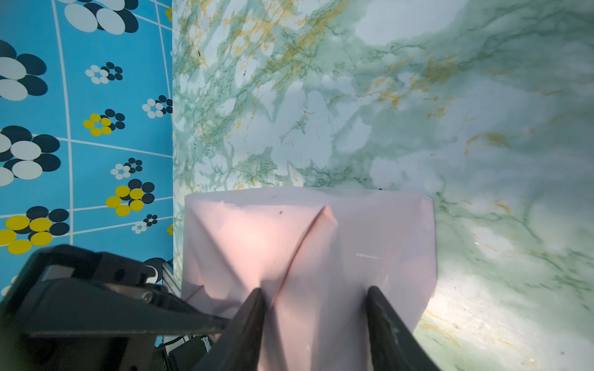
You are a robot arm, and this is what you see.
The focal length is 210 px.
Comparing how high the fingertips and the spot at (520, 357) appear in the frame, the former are higher.
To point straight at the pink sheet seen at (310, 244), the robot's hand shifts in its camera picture up.
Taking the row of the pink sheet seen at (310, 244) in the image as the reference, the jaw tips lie below it.
